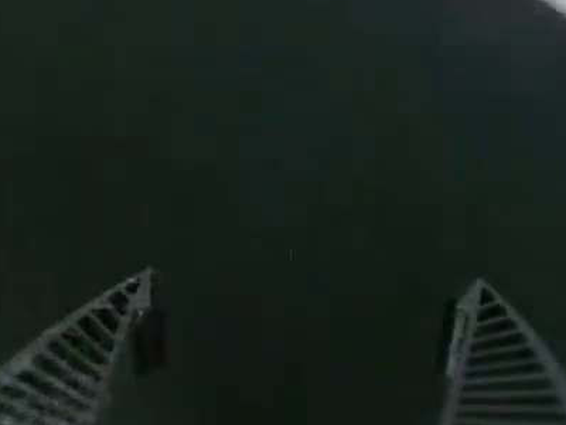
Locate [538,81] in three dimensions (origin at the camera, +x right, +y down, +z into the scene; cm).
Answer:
(13.4, -6.9, 34.7)

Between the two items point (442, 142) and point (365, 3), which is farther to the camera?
point (365, 3)

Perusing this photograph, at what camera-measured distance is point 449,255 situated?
0.257 metres

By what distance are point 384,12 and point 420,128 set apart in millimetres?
93

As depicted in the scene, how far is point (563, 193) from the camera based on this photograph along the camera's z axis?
0.297m

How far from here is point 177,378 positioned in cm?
20.2

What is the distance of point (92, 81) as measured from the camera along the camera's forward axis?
28.8cm

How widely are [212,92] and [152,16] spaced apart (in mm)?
65

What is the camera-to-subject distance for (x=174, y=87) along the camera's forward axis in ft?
0.967

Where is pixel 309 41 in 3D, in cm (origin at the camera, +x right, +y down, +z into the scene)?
(1.4, -9.0, 33.5)

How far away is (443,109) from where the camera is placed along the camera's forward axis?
1.048 ft

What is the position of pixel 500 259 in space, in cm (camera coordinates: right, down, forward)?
(8.5, 1.8, 26.1)

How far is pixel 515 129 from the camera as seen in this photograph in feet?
1.048

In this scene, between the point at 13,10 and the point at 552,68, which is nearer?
the point at 13,10

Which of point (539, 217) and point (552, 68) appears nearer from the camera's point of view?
point (539, 217)

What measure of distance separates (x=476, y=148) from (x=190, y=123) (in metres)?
0.134

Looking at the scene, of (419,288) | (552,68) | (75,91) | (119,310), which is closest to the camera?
(119,310)

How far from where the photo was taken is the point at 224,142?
0.279 meters

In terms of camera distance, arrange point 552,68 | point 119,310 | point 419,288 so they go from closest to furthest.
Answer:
1. point 119,310
2. point 419,288
3. point 552,68

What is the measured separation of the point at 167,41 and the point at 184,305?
0.502ft

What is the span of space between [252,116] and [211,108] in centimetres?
1.9

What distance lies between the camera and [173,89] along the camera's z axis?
0.294 metres

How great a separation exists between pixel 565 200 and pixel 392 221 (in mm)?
84
